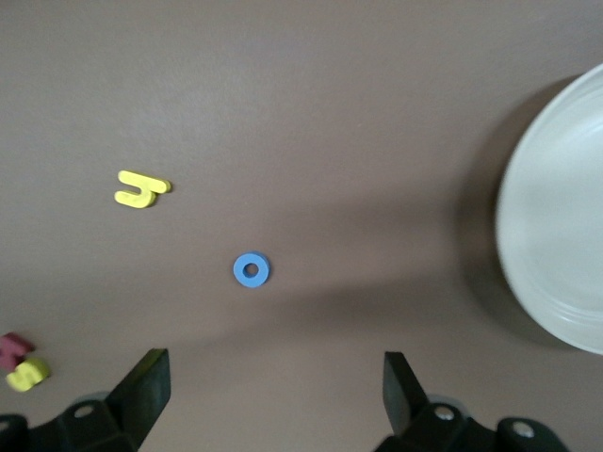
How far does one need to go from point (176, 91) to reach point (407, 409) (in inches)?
9.16

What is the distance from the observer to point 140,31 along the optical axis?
0.240m

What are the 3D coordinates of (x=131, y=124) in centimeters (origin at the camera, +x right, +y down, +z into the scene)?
(-12.0, -7.1, 25.2)

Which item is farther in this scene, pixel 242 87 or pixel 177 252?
pixel 177 252

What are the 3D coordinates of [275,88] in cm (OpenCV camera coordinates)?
(-1.9, -9.3, 24.5)

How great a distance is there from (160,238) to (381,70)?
0.194 meters

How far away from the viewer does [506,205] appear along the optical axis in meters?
0.234

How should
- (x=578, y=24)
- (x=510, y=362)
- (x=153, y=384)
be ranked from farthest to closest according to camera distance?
1. (x=510, y=362)
2. (x=578, y=24)
3. (x=153, y=384)

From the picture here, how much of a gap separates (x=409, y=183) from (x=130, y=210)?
0.200 m

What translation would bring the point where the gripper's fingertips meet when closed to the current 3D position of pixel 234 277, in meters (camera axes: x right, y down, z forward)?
(-0.041, -0.023, 0.106)

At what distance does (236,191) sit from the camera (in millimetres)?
258

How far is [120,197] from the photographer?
9.98 inches

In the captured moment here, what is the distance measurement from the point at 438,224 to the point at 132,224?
22.0cm

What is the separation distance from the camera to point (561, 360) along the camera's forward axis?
27.2 cm

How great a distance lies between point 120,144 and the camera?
0.834ft

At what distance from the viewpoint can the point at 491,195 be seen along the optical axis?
252mm

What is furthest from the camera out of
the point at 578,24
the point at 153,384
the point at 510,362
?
the point at 510,362

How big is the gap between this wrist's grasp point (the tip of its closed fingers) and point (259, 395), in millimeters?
145

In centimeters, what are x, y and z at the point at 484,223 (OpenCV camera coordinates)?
(12.7, -0.3, 25.6)

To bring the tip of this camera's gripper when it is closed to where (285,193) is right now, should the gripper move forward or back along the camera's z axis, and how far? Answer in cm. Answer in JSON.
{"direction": "forward", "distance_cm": 9.3}

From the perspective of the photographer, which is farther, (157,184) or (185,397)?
(185,397)

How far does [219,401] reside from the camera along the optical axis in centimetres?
28.8

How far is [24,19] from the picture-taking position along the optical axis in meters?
0.241

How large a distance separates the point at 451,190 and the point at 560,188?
7.2cm

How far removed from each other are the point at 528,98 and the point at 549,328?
15.5 cm

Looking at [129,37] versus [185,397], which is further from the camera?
[185,397]

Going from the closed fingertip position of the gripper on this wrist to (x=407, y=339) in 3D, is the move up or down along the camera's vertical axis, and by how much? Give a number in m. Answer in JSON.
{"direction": "down", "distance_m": 0.025}
